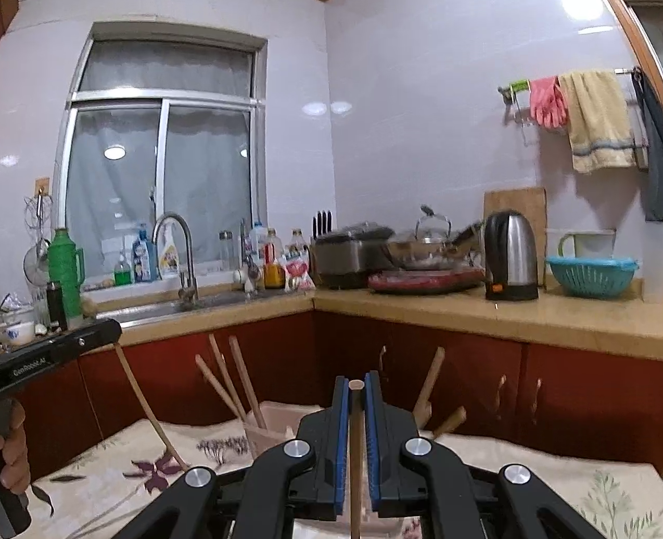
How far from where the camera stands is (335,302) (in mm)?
993

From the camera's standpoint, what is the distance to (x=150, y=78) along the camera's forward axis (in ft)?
4.56

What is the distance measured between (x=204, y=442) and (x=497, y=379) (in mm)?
598

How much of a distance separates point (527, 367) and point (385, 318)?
1.285 feet

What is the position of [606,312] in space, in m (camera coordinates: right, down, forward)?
(0.576, 0.072, 0.484)

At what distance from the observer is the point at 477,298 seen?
796 mm

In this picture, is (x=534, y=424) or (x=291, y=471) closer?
(x=291, y=471)

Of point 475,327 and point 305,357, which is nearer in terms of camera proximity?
point 475,327

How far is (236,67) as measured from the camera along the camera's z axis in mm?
1692

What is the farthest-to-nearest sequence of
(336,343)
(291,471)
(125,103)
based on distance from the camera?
1. (125,103)
2. (336,343)
3. (291,471)

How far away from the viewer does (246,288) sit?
1.42 m

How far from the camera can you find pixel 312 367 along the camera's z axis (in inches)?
42.57

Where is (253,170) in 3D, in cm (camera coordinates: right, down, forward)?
(-43.7, -55.8, 170.0)

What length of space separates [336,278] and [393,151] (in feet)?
2.46

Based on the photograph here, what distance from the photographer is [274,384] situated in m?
0.98

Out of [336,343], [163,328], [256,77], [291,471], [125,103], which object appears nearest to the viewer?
[291,471]

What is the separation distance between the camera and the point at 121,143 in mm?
1326

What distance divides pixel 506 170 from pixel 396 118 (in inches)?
25.45

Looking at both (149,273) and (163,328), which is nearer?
(163,328)

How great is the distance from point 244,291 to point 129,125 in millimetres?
1127

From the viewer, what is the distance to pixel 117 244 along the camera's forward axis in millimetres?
1229

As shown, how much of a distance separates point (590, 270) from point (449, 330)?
412 millimetres

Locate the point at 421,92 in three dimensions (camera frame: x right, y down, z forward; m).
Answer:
(0.404, -0.848, 1.307)
